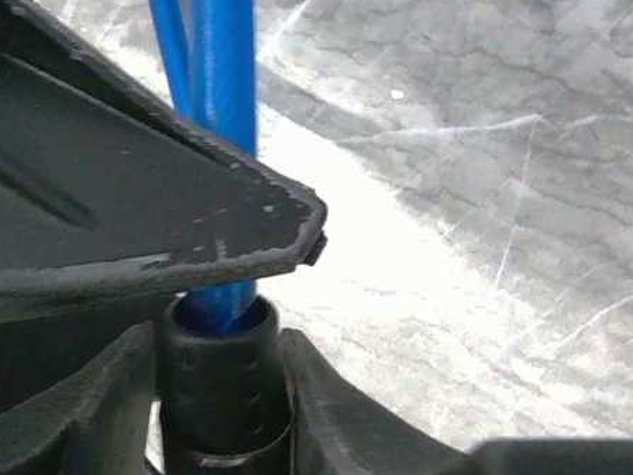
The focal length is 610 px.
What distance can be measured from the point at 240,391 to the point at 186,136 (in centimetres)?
4.5

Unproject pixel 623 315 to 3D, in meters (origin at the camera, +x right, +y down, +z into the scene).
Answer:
(0.089, 0.023, 0.191)

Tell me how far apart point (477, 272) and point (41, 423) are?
0.530 ft

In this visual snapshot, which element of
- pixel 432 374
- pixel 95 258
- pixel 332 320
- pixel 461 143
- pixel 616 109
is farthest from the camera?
pixel 332 320

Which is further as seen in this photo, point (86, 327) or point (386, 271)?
point (386, 271)

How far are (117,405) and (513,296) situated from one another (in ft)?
0.474

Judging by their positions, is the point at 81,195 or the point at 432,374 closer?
the point at 81,195

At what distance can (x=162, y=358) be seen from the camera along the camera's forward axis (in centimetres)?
10.8

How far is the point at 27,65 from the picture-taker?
0.326ft

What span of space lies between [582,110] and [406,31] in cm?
6.0

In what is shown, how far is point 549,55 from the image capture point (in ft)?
0.616

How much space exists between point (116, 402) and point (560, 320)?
149 millimetres

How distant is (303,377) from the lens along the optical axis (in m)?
0.108

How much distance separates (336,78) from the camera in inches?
8.92

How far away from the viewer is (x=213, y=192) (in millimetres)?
98

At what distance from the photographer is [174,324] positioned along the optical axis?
10.8 cm

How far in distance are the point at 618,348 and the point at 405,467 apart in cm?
14.9

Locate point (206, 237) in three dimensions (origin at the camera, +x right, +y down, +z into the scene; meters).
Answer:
(-0.017, 0.000, 0.094)

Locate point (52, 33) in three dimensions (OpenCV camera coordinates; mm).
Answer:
(-42, -32, 93)

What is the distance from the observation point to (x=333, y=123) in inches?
9.10

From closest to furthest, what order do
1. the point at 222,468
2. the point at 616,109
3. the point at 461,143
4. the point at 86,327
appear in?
the point at 222,468 → the point at 86,327 → the point at 616,109 → the point at 461,143

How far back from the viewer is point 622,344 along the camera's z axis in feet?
0.634

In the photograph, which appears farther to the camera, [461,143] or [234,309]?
[461,143]
